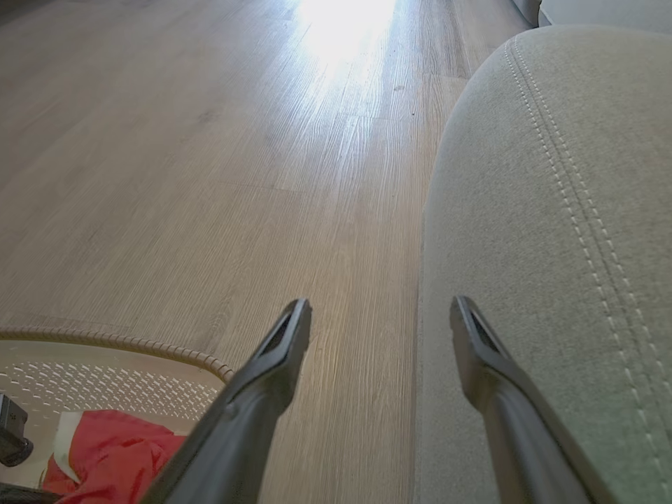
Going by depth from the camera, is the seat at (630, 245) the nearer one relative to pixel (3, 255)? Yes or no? yes
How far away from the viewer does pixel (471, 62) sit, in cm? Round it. 105cm
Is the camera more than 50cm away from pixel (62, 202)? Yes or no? yes
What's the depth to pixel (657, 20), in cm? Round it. 58cm
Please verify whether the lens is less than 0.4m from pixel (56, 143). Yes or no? no
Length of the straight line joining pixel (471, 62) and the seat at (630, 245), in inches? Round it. 45in
